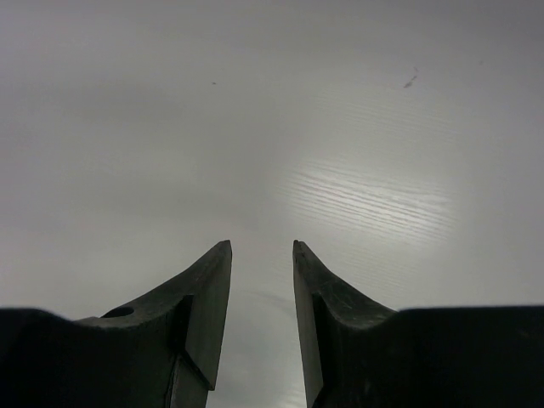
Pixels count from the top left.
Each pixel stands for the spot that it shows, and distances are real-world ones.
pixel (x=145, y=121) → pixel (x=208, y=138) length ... 6.9 centimetres
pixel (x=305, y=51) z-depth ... 35.7 centimetres
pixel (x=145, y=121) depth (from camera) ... 34.8 centimetres
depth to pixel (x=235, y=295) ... 32.2 centimetres
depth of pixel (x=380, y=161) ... 33.9 centimetres
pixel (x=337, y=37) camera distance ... 35.9 centimetres
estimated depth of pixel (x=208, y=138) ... 34.4 centimetres
